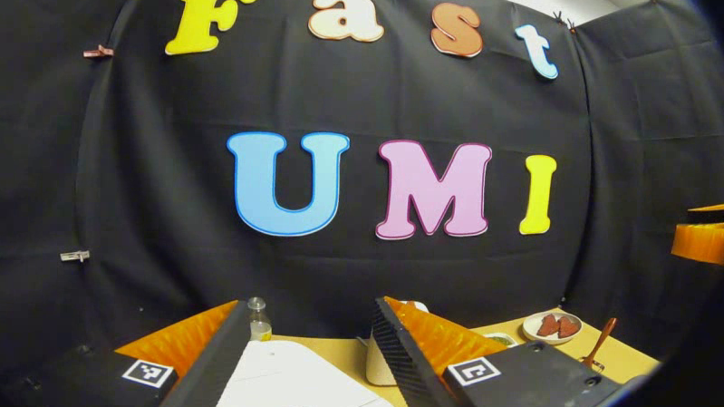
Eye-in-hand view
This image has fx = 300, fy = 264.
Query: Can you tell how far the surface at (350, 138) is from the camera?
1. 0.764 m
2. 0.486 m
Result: 1
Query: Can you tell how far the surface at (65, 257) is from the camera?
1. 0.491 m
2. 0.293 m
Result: 1
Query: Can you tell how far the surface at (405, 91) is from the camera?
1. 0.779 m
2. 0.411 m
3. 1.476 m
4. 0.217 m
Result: 1
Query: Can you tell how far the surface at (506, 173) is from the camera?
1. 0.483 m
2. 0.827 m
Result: 2
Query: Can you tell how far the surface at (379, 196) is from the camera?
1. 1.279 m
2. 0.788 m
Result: 2
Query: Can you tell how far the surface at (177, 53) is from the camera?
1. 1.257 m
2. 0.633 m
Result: 2
